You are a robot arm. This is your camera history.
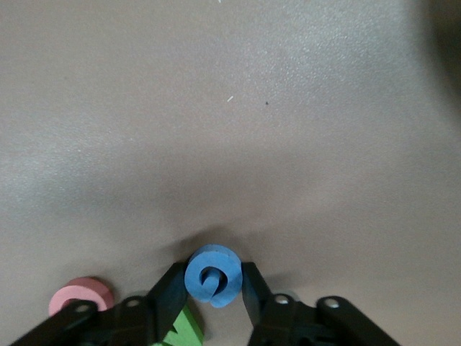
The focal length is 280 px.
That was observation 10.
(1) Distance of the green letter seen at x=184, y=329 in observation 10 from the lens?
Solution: 15.2 centimetres
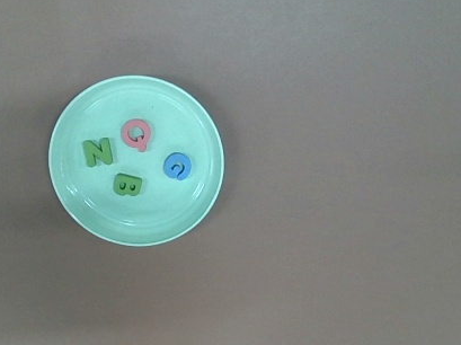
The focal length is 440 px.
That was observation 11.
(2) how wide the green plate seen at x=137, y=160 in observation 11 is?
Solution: 19.7 centimetres
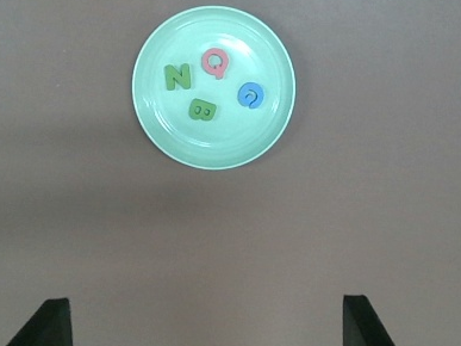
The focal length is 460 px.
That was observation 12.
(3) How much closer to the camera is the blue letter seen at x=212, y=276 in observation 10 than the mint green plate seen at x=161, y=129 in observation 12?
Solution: 43.4 centimetres
